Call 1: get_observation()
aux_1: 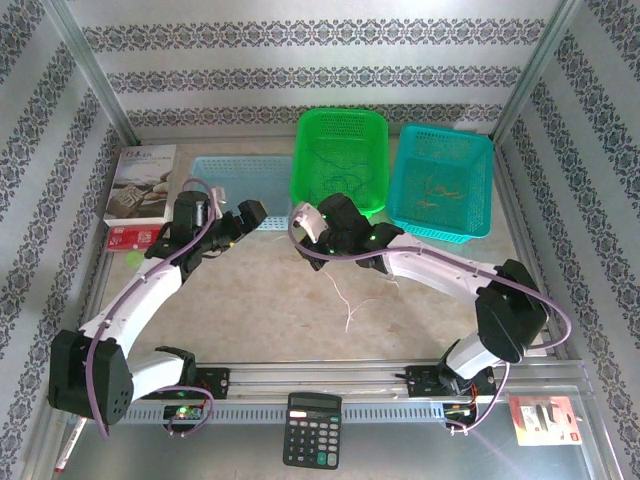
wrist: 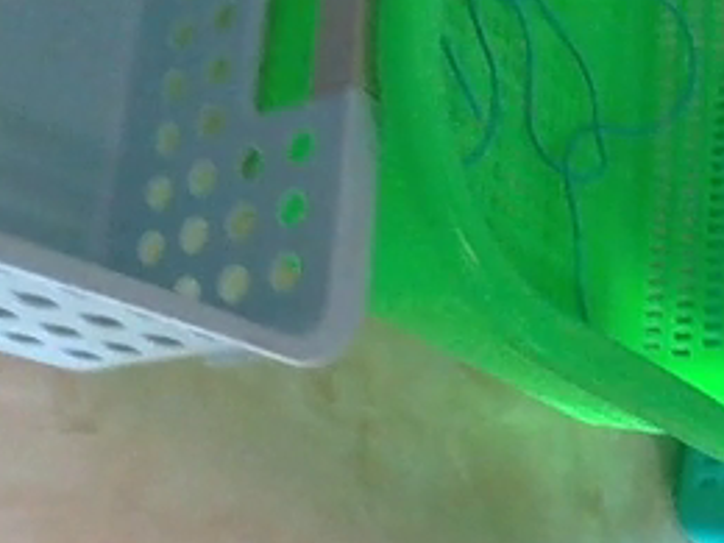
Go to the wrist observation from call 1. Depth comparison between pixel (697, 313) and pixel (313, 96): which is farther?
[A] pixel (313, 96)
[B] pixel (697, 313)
[B]
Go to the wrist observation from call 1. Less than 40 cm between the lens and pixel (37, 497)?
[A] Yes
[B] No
[A]
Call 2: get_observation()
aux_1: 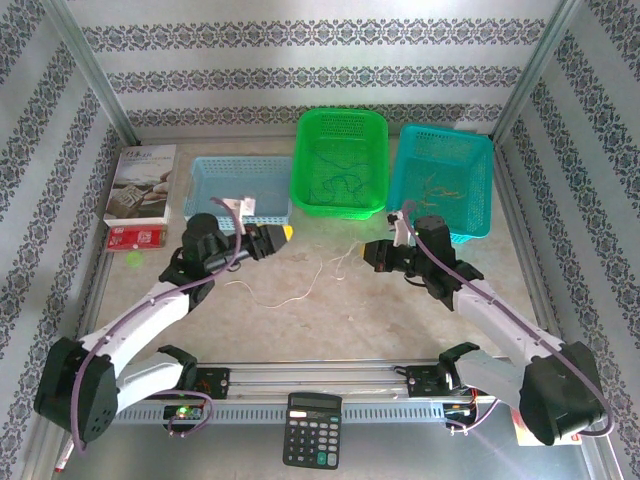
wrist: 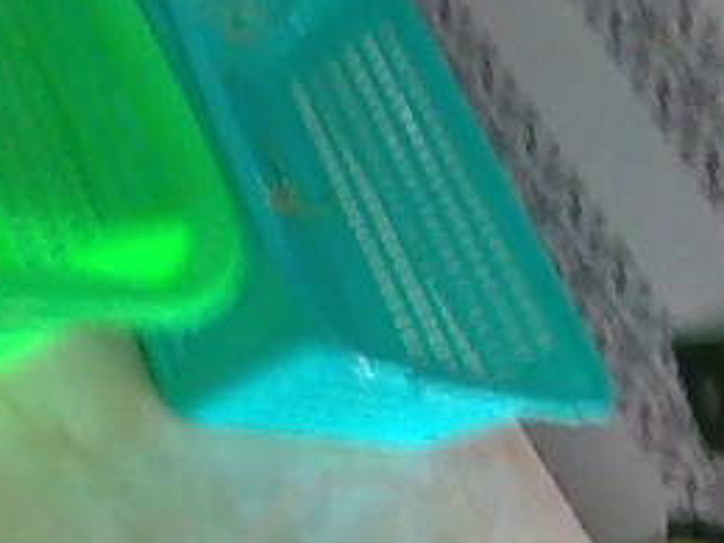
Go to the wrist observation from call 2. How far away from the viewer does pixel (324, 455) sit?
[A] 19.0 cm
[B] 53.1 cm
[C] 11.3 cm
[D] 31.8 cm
[B]
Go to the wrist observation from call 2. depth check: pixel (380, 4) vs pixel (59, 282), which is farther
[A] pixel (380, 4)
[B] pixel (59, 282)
[A]
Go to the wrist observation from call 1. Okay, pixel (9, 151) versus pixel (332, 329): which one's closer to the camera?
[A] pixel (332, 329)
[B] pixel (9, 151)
[A]
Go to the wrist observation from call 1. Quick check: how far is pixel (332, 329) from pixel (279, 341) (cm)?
1.4 cm
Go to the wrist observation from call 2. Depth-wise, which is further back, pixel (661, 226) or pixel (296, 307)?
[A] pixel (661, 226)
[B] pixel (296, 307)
[A]
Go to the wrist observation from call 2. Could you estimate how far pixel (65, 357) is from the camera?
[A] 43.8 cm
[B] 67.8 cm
[A]
